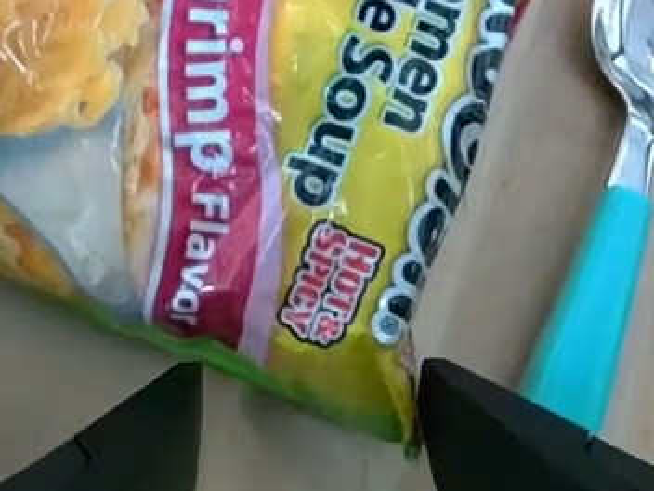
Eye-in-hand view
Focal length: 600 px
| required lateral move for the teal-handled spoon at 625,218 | right |
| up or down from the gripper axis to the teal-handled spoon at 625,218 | up |
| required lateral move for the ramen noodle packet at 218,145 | left |
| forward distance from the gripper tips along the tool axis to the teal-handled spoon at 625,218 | 2.3cm |
